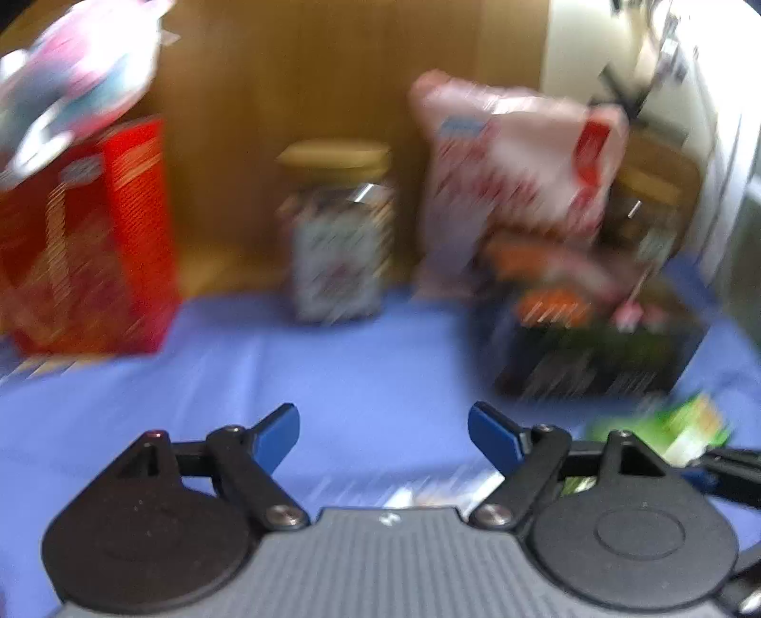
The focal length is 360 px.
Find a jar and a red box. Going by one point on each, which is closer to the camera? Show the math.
Jar: at (336, 215), depth ≈ 26.9 cm
Red box: at (88, 273), depth ≈ 20.6 cm
Depths: 20.6 < 26.9
Closer: red box
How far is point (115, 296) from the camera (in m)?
0.226
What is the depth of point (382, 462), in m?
0.207
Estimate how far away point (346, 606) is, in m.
0.039
